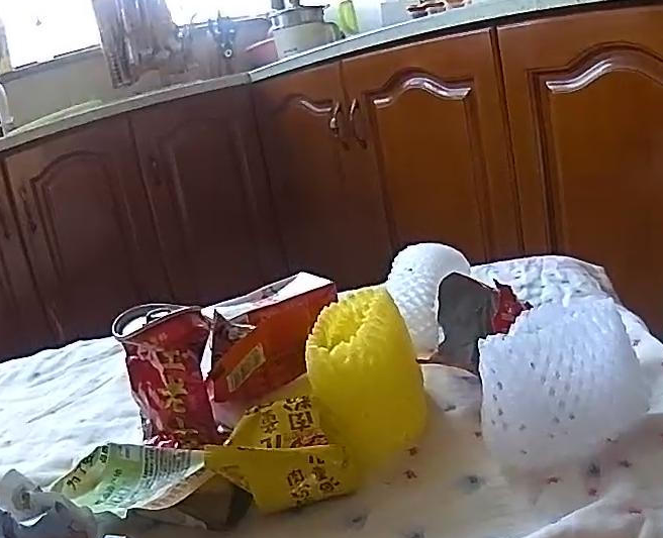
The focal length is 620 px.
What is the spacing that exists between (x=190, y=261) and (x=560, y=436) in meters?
1.53

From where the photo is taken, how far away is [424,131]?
46.63 inches

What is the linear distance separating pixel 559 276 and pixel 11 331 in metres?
1.44

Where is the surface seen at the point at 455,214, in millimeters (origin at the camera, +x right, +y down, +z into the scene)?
(236, -108, 1182)

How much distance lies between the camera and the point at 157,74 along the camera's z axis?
6.396 ft

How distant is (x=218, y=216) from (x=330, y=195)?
1.211ft

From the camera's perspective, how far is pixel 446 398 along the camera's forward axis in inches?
14.05

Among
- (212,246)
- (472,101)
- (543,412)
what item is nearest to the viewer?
(543,412)

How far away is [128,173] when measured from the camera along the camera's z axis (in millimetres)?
1603

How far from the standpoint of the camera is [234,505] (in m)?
0.29

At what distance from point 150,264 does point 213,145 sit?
0.37 meters

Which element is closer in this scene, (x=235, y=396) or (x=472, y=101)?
(x=235, y=396)

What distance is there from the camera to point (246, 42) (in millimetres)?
2045

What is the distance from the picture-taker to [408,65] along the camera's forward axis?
3.802 feet

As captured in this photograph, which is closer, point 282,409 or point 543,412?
point 543,412

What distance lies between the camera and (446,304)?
36.1cm

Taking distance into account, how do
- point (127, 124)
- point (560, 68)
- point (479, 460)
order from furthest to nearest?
point (127, 124) → point (560, 68) → point (479, 460)

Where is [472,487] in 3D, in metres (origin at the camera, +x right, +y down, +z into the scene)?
(0.065, 0.101, 0.272)

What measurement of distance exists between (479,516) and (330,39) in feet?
5.79

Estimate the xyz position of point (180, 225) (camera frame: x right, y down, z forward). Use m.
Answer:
(-0.417, -0.126, 1.687)

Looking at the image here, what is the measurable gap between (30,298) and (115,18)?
0.97 m

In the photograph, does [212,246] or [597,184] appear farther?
[212,246]

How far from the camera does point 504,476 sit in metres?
0.27
